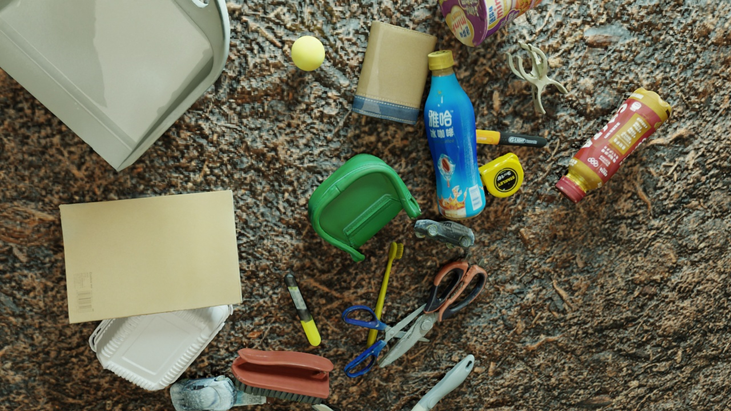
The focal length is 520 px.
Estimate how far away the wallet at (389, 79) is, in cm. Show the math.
Opposite edges: (405, 28), (383, 119)
True span across the view ≈ 11.8 cm
Apparent span = √((405 − 383)² + (119 − 28)²) = 94 px
Distance = focal length × true span / apparent span = 520 × 11.8 / 94 = 65.3 cm
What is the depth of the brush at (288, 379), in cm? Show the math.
Opposite edges: (231, 366), (328, 381)
True span across the view ≈ 14.6 cm
Apparent span = √((328 − 231)² + (381 − 366)²) = 98 px
Distance = focal length × true span / apparent span = 520 × 14.6 / 98 = 77.5 cm
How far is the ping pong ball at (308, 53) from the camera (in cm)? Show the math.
Opposite edges: (307, 35), (307, 71)
True span across the view ≈ 4.3 cm
Apparent span = 71 − 35 = 36 px
Distance = focal length × true span / apparent span = 520 × 4.3 / 36 = 62.1 cm
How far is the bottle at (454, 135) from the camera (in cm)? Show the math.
Opposite edges: (439, 50), (463, 219)
True span across the view ≈ 22.2 cm
Apparent span = √((463 − 439)² + (219 − 50)²) = 171 px
Distance = focal length × true span / apparent span = 520 × 22.2 / 171 = 67.5 cm
